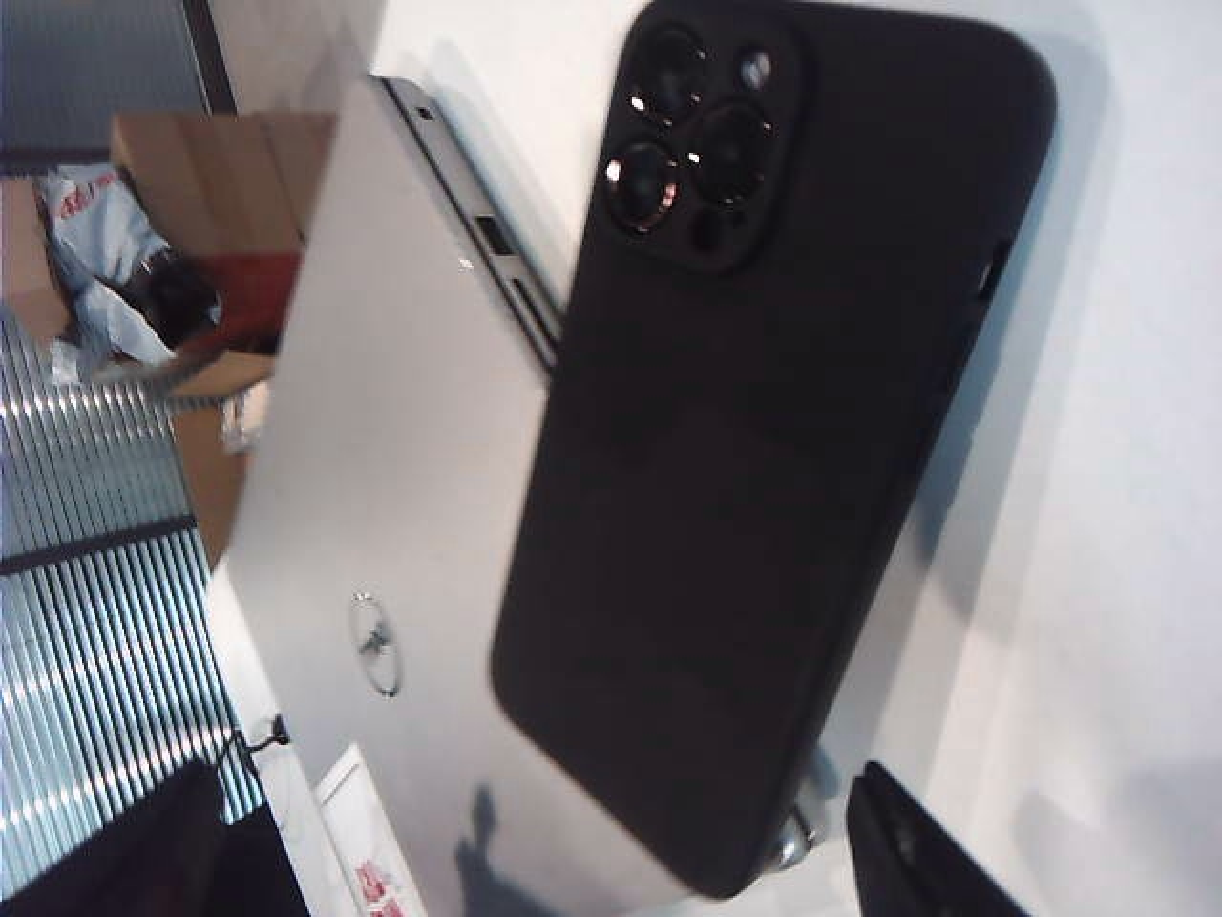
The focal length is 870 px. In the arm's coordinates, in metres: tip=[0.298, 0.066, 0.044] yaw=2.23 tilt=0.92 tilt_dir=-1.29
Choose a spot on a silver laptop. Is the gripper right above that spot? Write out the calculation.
Silver laptop: at (375, 533)
Going straight down, the gripper lands at: (968, 600)
Offset right in the picture ≈ -0.200 m
Offset up in the picture ≈ -0.041 m, after correcting for the viewing angle (in raw pixels, the point is above the landing spot)
Picture right, in the arm's axes = (cos(yaw), sin(yaw)) = (cos(2.23), sin(2.23)) = (-0.612, 0.790)
Picture up, in the arm's axes = (-sin(yaw), cos(yaw)) = (-0.790, -0.612)
Move = offset right × picture right + offset up × picture up = -0.200 × (-0.612, 0.790) + (-0.041) × (-0.790, -0.612) = (0.155, -0.133) m
Target = tip + move = (0.298, 0.066) + (0.155, -0.133) = (0.453, -0.067) m
Distance to move = √(0.155² + (-0.133)²) = 0.204 m
Lined up (within 0.02 m)? 0.204 ≥ 0.02, so no
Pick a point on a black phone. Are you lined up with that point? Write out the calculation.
Black phone: at (821, 167)
Going straight down, the gripper lands at: (968, 600)
Offset right in the picture ≈ -0.027 m
Offset up in the picture ≈ 0.070 m
Picture right, in the arm's axes = (cos(yaw), sin(yaw)) = (cos(2.23), sin(2.23)) = (-0.612, 0.790)
Picture up, in the arm's axes = (-sin(yaw), cos(yaw)) = (-0.790, -0.612)
Move = offset right × picture right + offset up × picture up = -0.027 × (-0.612, 0.790) + 0.070 × (-0.790, -0.612) = (-0.039, -0.064) m
Target = tip + move = (0.298, 0.066) + (-0.039, -0.064) = (0.259, 0.002) m
Distance to move = √((-0.039)² + (-0.064)²) = 0.075 m
Lined up (within 0.02 m)? 0.075 ≥ 0.02, so no
